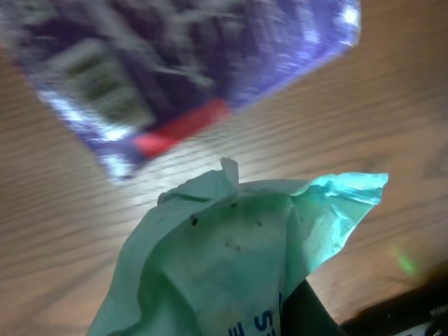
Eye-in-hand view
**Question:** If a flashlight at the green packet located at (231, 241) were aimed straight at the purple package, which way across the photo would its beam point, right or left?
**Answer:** left

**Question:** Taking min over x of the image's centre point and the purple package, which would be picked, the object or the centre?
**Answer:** the object

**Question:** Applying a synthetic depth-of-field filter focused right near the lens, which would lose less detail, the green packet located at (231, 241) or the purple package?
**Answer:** the green packet

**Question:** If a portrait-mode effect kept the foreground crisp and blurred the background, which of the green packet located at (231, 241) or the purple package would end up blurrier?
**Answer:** the purple package

